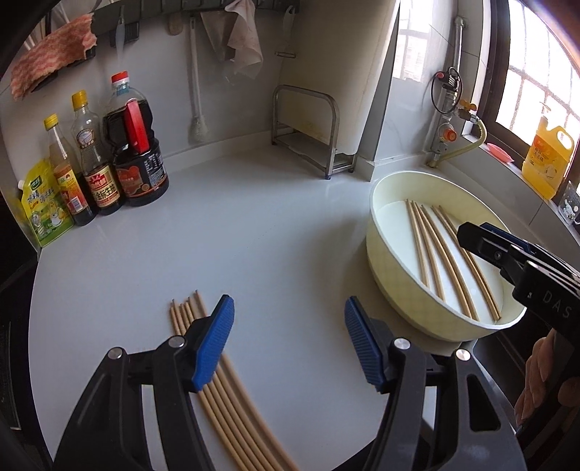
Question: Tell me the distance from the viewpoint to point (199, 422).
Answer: I'd say 0.15 m.

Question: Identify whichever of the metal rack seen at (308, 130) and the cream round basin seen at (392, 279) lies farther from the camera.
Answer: The metal rack lies farther out.

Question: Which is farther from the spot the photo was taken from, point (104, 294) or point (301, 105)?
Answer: Looks like point (301, 105).

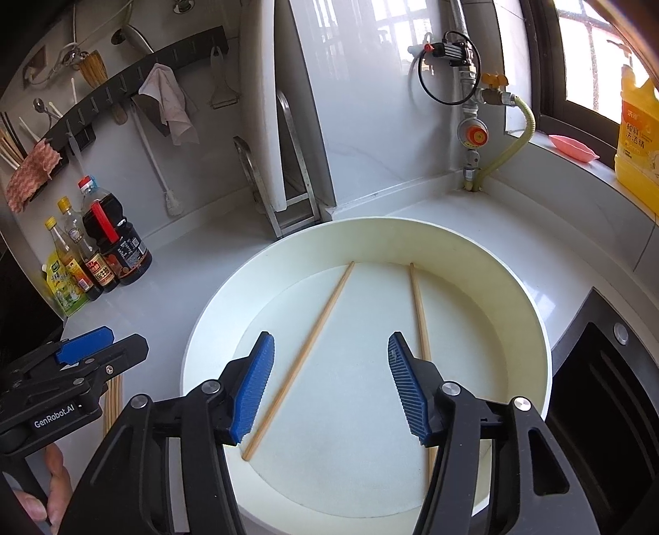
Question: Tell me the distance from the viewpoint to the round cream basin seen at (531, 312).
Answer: I'd say 0.15 m.

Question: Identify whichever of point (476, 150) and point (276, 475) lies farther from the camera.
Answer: Point (476, 150) lies farther out.

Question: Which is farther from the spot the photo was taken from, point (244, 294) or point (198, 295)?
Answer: Looks like point (198, 295).

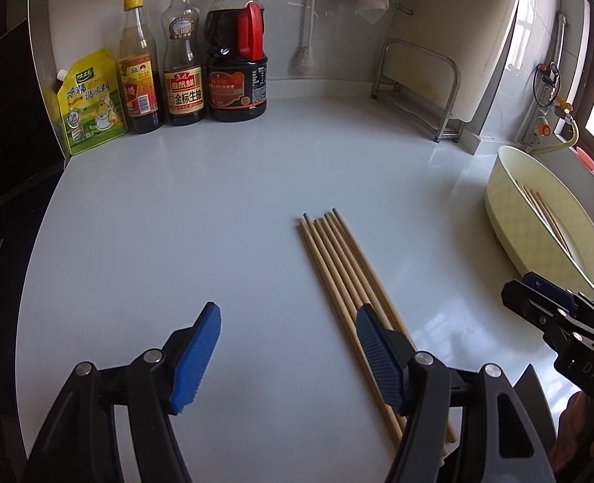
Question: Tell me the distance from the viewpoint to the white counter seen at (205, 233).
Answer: I'd say 0.22 m.

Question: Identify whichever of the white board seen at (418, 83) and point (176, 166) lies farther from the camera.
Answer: The white board seen at (418, 83) lies farther out.

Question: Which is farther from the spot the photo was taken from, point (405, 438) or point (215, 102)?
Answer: Looks like point (215, 102).

